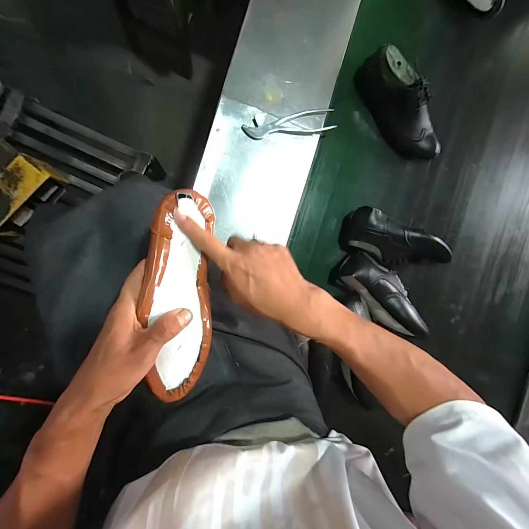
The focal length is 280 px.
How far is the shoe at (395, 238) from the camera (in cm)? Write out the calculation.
Edge pixels: (342, 221), (450, 261)
Real span across the view ≈ 26.6 cm
Span in pixels = √((450 − 342)² + (261 − 221)²) = 115 px
Distance = focal length × real span ÷ span in pixels = 280 × 26.6 ÷ 115 = 64.8 cm
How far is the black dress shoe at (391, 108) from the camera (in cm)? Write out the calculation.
Edge pixels: (373, 52), (433, 158)
Real span across the view ≈ 27.0 cm
Span in pixels = √((433 − 373)² + (158 − 52)²) = 122 px
Distance = focal length × real span ÷ span in pixels = 280 × 27.0 ÷ 122 = 62.0 cm
